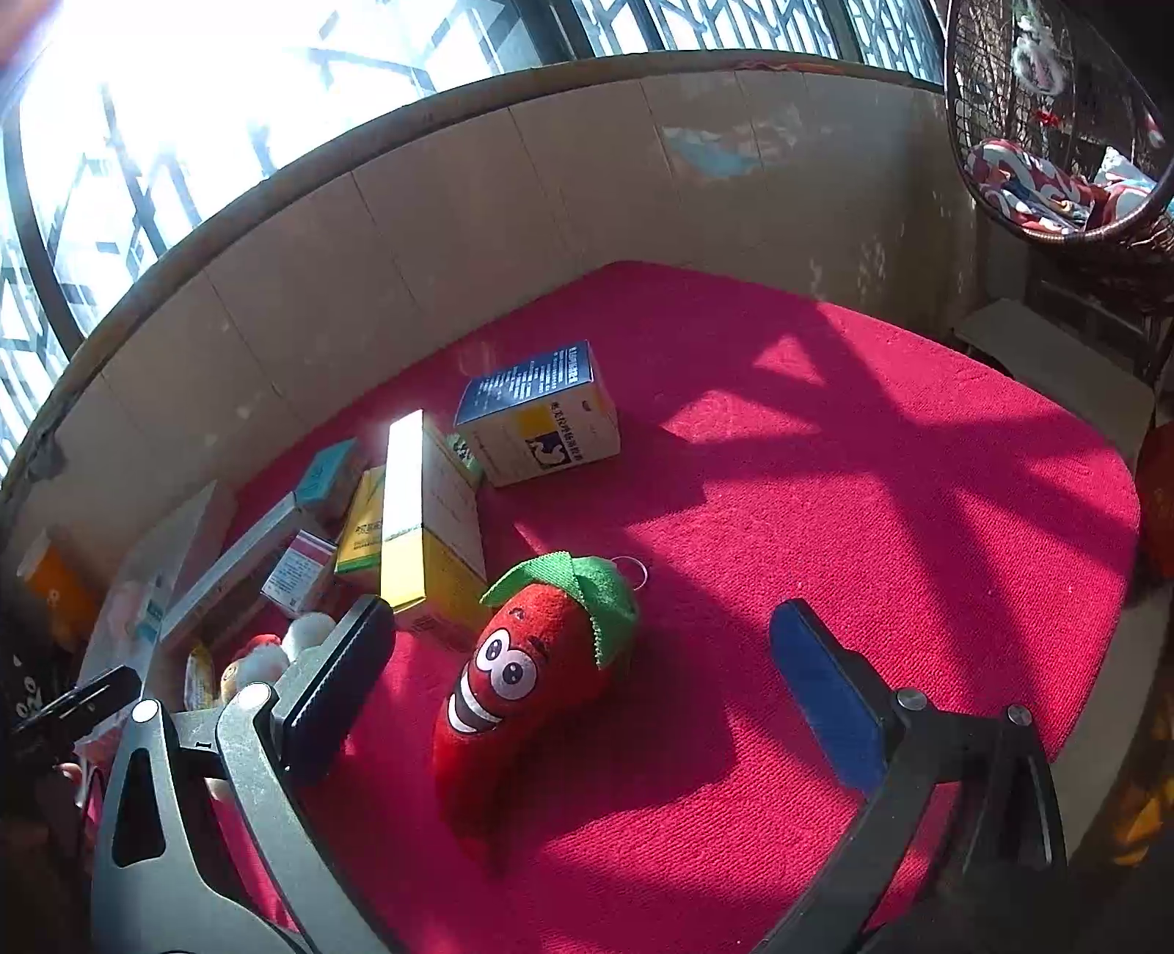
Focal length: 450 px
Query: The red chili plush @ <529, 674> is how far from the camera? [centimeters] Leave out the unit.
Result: 13.1
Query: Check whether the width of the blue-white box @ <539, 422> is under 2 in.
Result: nope
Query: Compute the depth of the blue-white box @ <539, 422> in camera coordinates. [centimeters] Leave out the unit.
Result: 23.7
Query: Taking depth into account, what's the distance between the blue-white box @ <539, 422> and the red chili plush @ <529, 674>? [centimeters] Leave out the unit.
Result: 13.9
